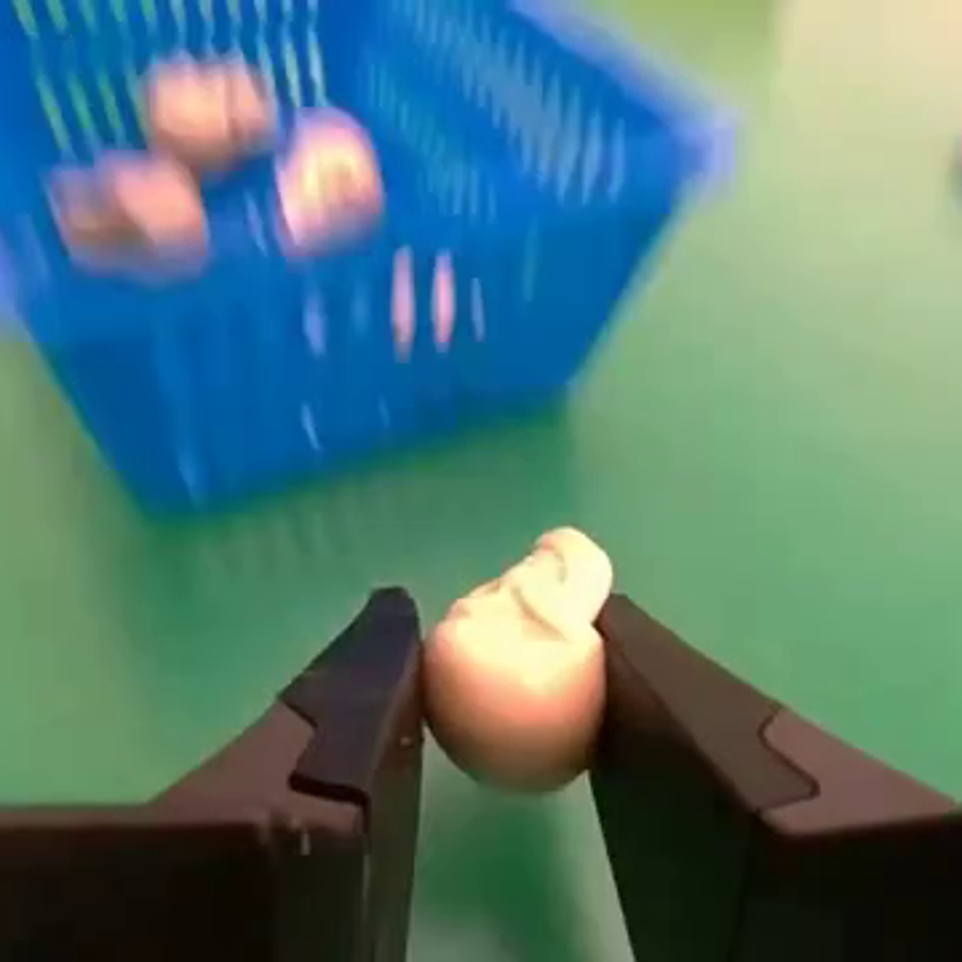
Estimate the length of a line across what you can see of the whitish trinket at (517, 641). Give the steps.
Actual size ≈ 2.6 cm
Endpoints: (508, 785), (523, 559)
Size in pixels = √((523 - 508)² + (785 - 559)²) = 226 px
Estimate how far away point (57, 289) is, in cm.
10.2
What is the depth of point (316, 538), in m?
0.152
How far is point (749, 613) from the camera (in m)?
0.144
